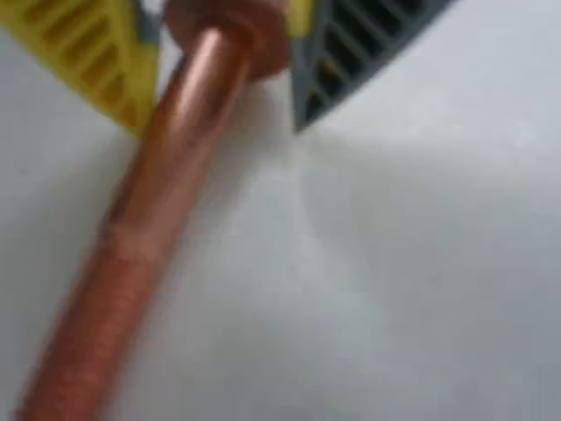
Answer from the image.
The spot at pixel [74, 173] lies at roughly 12.7 cm from the camera.
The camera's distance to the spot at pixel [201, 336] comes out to 15.8 cm.
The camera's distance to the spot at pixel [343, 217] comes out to 13.7 cm.
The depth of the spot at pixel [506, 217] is 13.8 cm.
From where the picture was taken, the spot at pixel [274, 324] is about 15.7 cm away.
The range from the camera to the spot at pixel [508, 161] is 12.9 cm.
